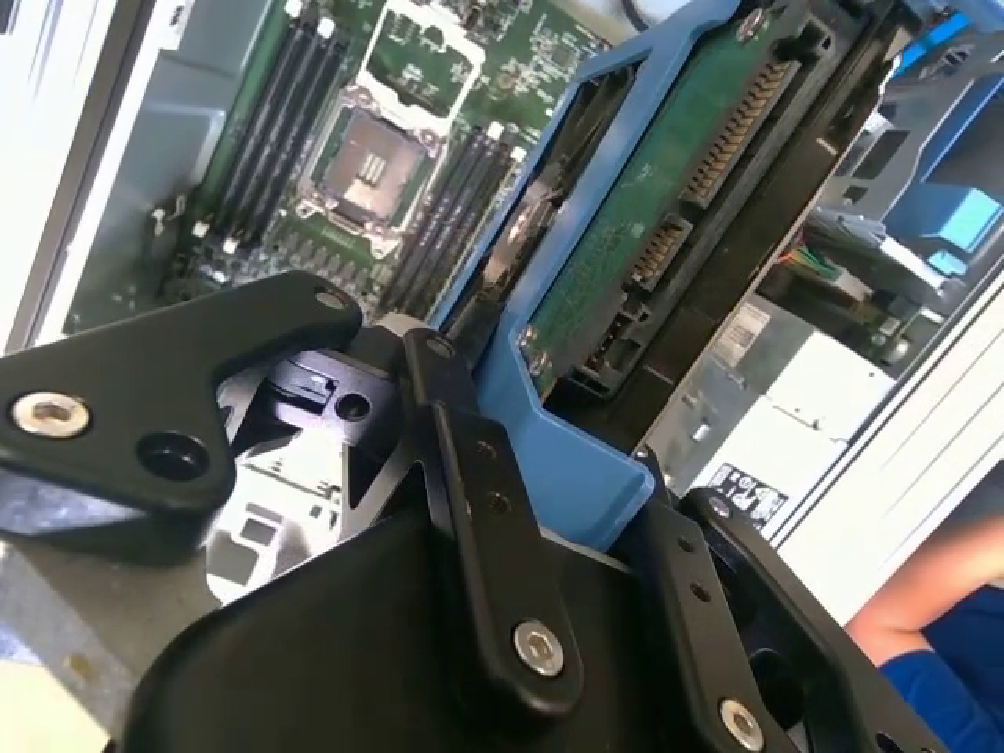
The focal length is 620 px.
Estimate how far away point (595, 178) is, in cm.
13.7
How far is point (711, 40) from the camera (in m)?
0.121
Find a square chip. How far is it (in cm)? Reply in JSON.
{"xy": [374, 163], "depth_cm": 41.5}
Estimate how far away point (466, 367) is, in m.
0.119
